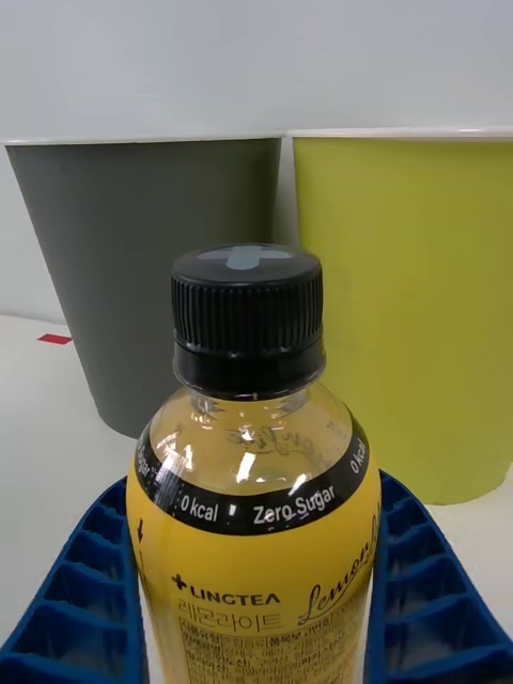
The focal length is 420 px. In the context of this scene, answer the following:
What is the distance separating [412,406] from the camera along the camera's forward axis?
0.809 ft

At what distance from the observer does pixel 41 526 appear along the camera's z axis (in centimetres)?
27.5

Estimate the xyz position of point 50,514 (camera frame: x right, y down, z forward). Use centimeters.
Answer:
(-13.7, 11.5, 28.3)

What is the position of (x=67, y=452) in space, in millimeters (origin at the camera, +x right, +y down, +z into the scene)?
(-150, 87, 340)

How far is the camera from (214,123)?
39.3 cm

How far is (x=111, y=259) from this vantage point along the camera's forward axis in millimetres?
266

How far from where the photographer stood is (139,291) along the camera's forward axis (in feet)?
0.906

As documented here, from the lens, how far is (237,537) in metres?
0.086

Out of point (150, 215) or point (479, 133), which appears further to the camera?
point (150, 215)

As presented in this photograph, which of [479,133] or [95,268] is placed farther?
[95,268]

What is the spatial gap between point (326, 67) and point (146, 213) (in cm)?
21.9

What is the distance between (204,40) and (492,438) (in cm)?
39.2

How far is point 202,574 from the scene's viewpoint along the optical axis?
89 mm

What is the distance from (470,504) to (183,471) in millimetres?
264

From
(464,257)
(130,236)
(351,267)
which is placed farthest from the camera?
(130,236)

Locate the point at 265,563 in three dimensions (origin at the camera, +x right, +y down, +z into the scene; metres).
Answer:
(0.003, 0.045, 0.087)

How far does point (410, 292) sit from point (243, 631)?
0.556ft

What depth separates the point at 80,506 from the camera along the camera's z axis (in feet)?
0.948

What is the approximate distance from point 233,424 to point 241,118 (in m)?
0.367

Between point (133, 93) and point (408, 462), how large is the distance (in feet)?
1.344

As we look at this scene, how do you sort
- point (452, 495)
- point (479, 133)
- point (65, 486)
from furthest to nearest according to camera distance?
point (65, 486), point (452, 495), point (479, 133)

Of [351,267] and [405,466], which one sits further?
[405,466]

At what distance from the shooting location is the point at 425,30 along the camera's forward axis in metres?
0.312
